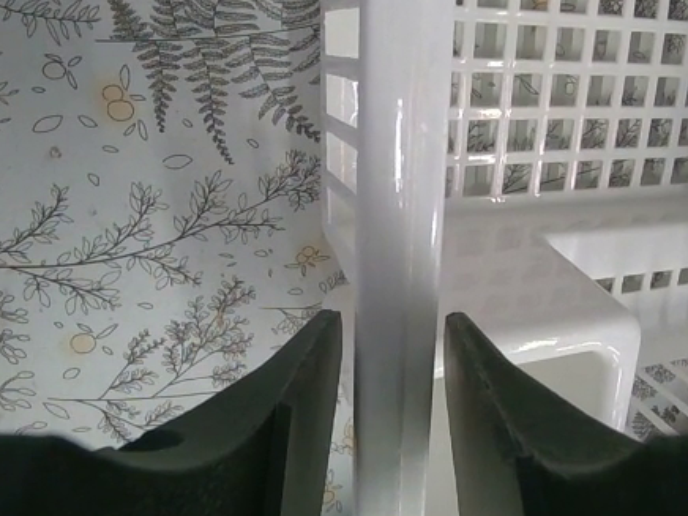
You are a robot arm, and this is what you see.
The distance from the camera to pixel x=169, y=330 is 263 millimeters.
Relative to the camera, pixel x=216, y=306 is deeper than pixel x=232, y=411 by 178 millimeters.
Of pixel x=564, y=376 and pixel x=84, y=237, the more distant from the viewpoint is pixel x=84, y=237.
